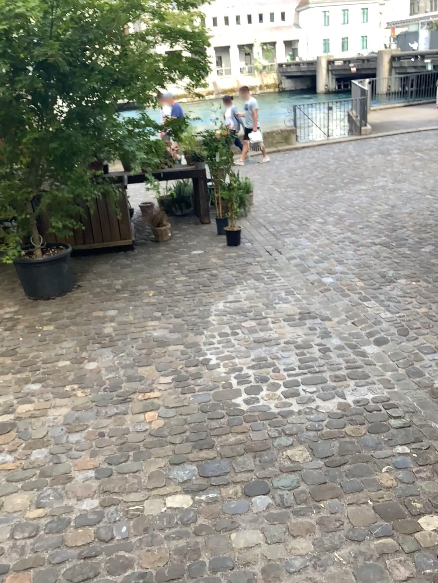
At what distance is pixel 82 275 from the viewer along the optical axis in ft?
16.4

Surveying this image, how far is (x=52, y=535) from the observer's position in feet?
6.22

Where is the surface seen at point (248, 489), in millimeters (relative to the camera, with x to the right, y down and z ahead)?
(129, 865, 2059)

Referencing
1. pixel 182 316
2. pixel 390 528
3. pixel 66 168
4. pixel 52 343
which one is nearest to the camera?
pixel 390 528

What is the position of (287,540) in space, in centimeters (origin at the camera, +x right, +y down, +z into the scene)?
(26, 95, 182)

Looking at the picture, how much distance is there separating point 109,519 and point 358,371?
5.40 feet

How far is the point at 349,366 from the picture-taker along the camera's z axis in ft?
9.74

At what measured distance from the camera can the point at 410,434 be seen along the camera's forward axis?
2336mm

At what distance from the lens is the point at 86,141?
393cm

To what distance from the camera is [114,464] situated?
2260mm

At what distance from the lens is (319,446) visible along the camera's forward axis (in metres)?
2.30

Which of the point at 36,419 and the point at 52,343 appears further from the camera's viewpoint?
the point at 52,343

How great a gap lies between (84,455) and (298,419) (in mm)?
1077

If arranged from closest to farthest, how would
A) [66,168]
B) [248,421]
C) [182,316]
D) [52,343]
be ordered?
1. [248,421]
2. [52,343]
3. [182,316]
4. [66,168]

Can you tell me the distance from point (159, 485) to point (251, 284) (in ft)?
8.31

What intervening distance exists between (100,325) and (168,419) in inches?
56.5

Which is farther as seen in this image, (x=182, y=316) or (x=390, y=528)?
(x=182, y=316)

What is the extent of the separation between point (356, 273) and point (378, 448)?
2419mm

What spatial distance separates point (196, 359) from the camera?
3.19 meters

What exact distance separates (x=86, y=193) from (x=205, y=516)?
297cm

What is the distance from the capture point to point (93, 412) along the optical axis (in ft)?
8.81

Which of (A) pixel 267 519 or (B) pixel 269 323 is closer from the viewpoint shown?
(A) pixel 267 519

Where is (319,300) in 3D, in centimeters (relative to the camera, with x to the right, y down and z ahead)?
(82, 13, 396)
